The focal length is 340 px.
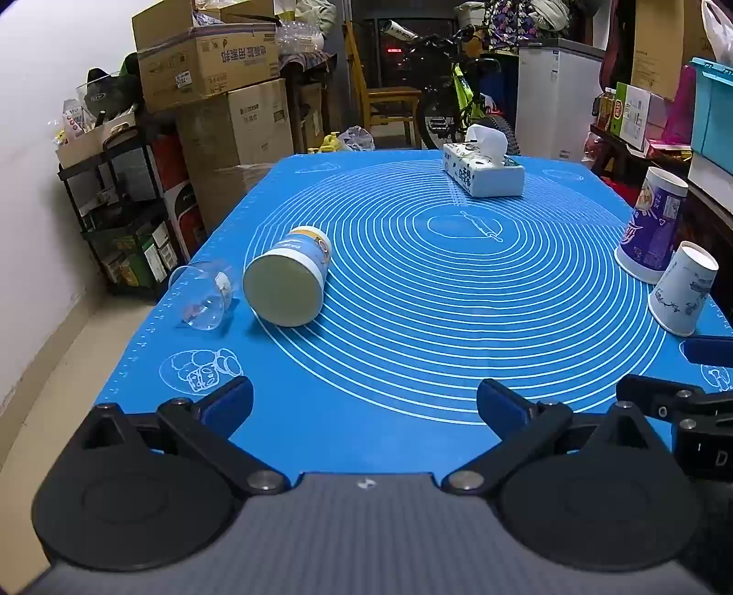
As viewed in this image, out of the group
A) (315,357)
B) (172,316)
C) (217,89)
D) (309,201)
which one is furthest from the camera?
(217,89)

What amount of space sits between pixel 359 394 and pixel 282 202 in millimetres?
369

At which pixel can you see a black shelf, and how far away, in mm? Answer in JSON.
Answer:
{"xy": [123, 215], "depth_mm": 872}

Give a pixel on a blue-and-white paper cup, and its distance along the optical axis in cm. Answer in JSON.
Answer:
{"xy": [290, 283], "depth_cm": 26.9}

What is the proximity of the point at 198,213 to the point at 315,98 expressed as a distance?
0.905m

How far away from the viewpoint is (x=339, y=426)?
219 millimetres

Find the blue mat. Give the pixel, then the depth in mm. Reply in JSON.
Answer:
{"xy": [412, 321], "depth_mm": 293}

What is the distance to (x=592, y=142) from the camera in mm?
1142

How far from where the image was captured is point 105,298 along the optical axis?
3.584 feet

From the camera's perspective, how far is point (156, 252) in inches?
40.15

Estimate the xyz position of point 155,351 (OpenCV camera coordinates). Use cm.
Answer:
(-20.2, 5.0, 27.6)

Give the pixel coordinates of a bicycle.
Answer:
(458, 100)

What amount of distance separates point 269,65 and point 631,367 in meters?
1.342

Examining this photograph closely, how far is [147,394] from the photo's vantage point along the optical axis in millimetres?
238

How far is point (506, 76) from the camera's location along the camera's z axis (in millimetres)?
1759

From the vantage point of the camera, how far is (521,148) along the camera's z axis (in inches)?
69.81

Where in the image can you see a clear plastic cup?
(202, 297)

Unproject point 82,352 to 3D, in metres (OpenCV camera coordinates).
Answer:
(-1.025, 0.194, 0.893)

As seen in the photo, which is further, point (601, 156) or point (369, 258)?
point (601, 156)

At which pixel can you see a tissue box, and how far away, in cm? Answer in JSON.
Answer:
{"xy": [483, 174], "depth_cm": 45.4}

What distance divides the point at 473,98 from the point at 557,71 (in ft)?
1.752

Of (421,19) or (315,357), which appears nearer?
(315,357)

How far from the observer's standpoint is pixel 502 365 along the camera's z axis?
249 millimetres
